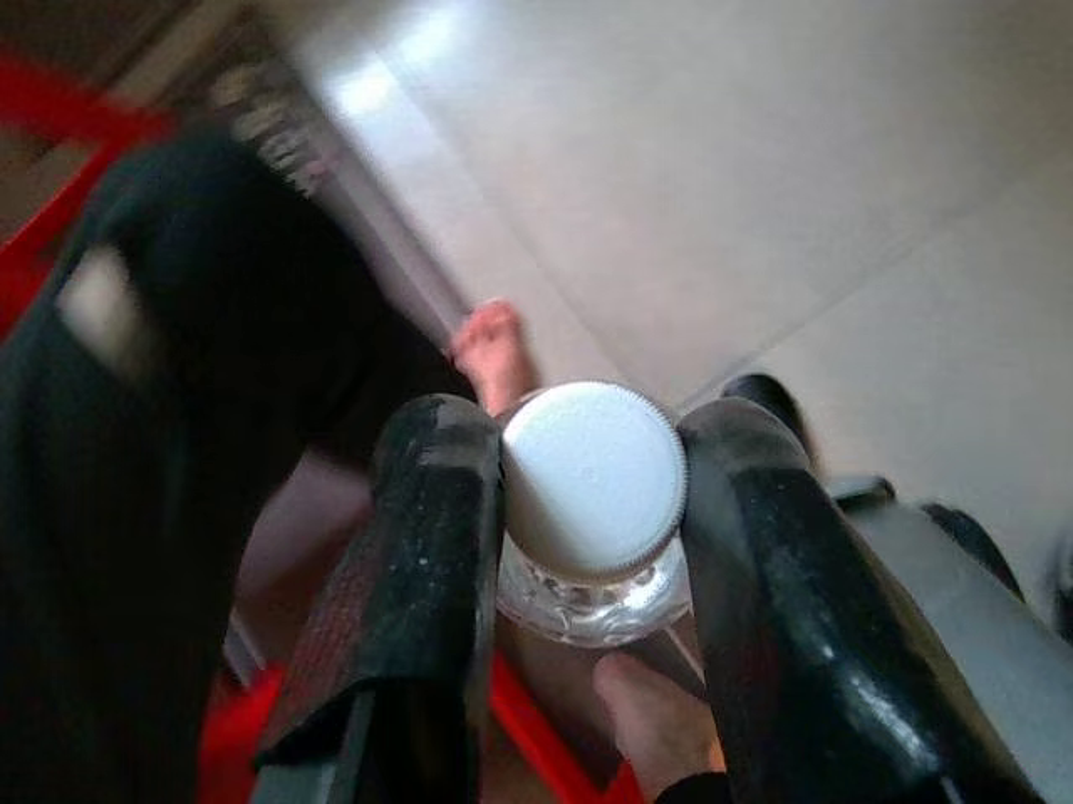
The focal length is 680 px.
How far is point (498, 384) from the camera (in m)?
0.637
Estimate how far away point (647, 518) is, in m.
0.088
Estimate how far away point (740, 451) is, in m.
0.078
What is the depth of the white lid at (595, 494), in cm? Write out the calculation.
Physical size ~ 2.8 cm
Endpoints: (591, 382), (599, 579)
Size in pixels = sqrt((599 - 591)**2 + (579 - 382)**2) = 197 px
Distance from the camera = focal length * physical size / size in pixels = 680 * 2.8 / 197 = 9.7 cm
